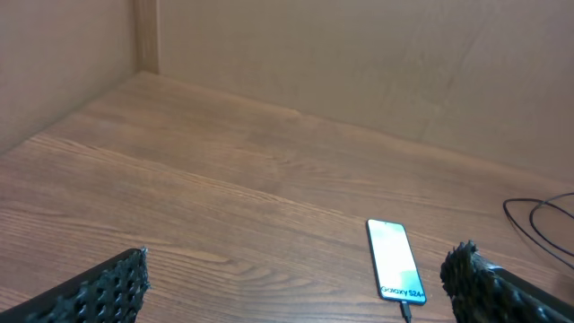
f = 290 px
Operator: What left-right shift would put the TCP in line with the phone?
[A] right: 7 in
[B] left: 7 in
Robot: [A]
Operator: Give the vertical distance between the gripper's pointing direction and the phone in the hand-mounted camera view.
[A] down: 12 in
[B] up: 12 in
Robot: [A]
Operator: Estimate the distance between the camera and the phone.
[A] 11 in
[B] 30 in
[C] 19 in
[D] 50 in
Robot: [C]
